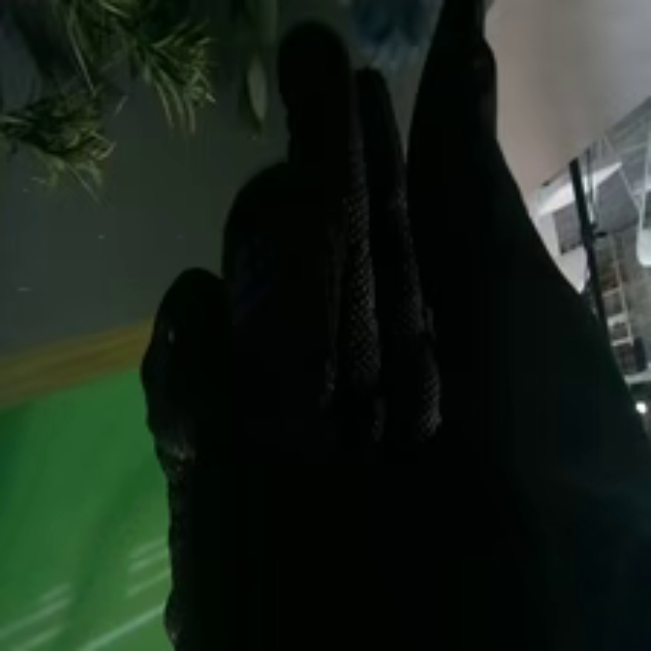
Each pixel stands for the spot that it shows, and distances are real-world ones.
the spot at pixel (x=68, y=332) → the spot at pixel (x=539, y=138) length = 399 millimetres
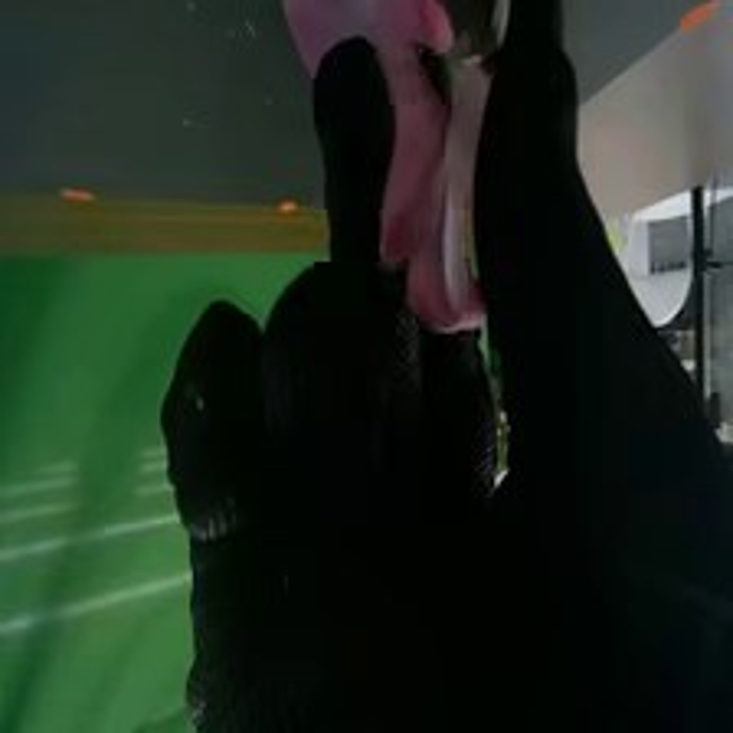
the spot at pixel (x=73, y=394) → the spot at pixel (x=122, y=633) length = 164 millimetres
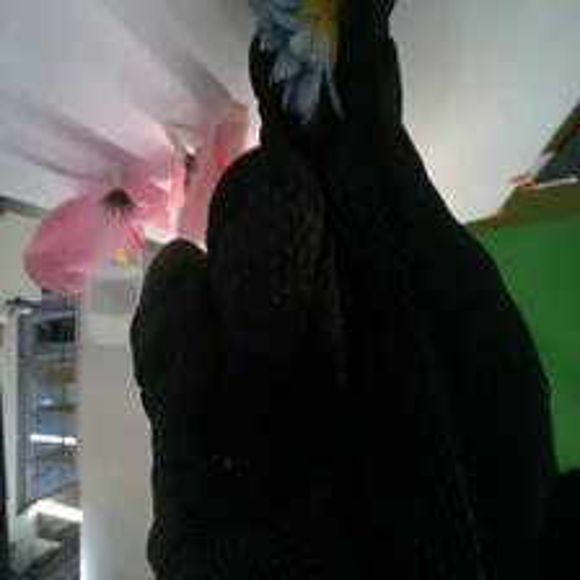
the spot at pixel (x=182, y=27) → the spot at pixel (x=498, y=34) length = 107 millimetres
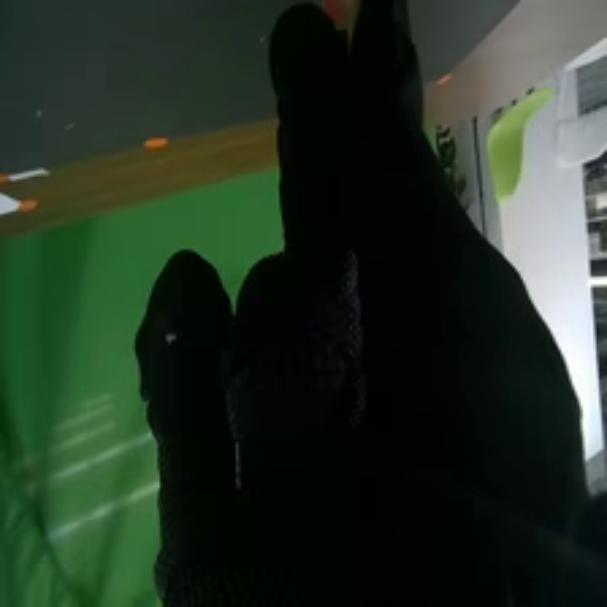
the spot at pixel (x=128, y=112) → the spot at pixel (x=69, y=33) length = 68 millimetres
